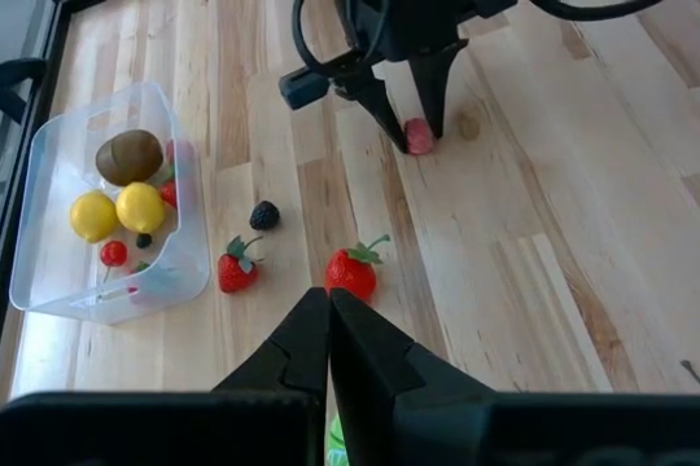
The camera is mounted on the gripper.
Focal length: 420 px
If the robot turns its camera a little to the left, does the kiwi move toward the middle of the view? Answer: yes
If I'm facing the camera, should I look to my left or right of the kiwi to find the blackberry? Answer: left
